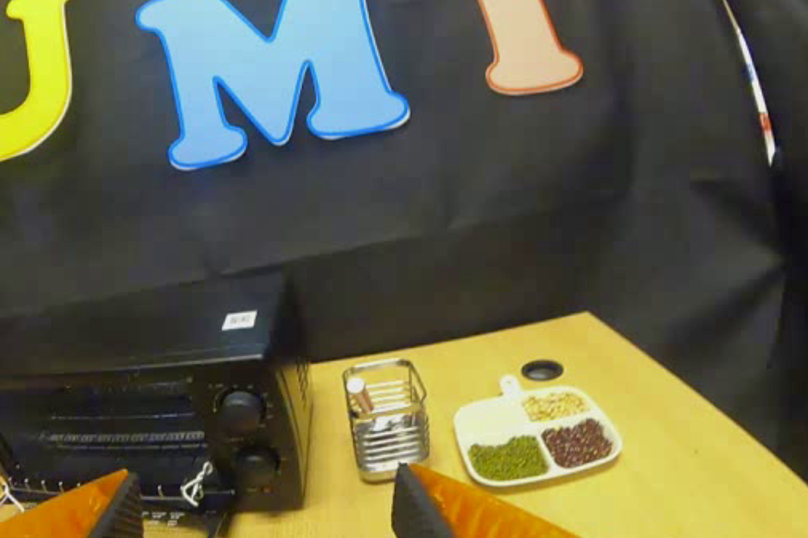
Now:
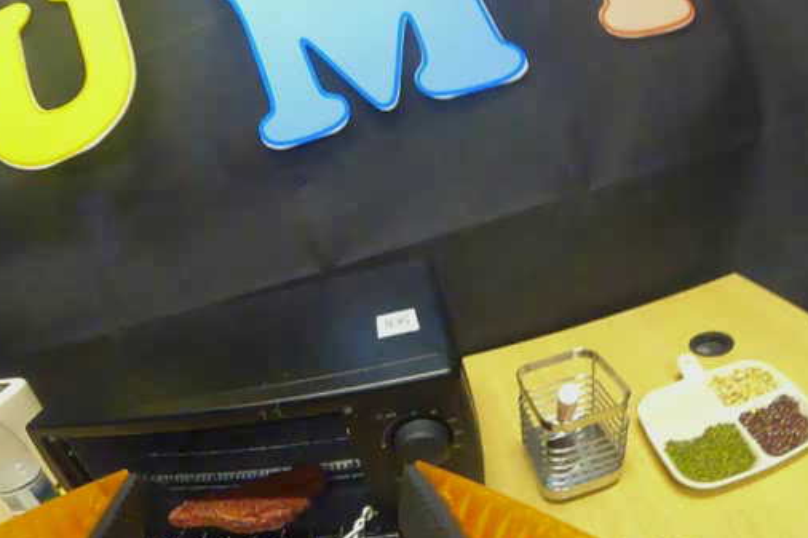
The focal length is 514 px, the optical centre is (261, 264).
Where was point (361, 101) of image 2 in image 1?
[258, 135]
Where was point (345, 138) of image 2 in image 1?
[242, 165]
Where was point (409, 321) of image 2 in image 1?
[249, 319]
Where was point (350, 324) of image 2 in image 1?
[207, 318]
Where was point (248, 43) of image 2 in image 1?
[169, 76]
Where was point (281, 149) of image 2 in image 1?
[185, 170]
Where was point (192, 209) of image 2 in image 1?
[104, 214]
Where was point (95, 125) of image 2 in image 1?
[31, 133]
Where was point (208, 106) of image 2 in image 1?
[132, 124]
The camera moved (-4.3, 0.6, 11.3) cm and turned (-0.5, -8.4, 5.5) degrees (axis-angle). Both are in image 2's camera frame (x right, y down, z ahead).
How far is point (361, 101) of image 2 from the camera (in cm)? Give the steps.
Match in image 1: (258, 135)
Lens distortion: too large to triangulate
Estimated depth ≈ 57.1 cm
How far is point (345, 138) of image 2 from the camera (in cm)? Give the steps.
Match in image 1: (242, 165)
Lens distortion: too large to triangulate
Estimated depth ≈ 58.7 cm
